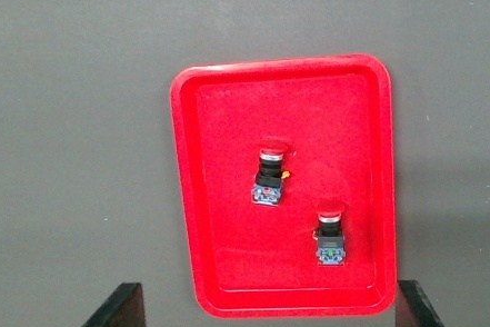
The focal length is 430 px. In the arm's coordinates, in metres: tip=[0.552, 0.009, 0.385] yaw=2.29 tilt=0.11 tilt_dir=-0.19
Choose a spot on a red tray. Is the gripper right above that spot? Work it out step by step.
Red tray: at (189, 207)
Going straight down, the gripper lands at: (318, 148)
Offset right in the image ≈ -0.166 m
Offset up in the image ≈ -0.073 m
Image right, in the arm's axes = (cos(yaw), sin(yaw)) = (cos(2.29), sin(2.29)) = (-0.659, 0.752)
Image up, in the arm's axes = (-sin(yaw), cos(yaw)) = (-0.752, -0.659)
Move = offset right × image right + offset up × image up = -0.166 × (-0.659, 0.752) + (-0.073) × (-0.752, -0.659) = (0.164, -0.077) m
New position = tip + move = (0.552, 0.009) + (0.164, -0.077) = (0.716, -0.068) m
Length of the move = √(0.164² + (-0.077)²) = 0.181 m
Lined up (within 0.02 m)? 0.181 ≥ 0.02, so no
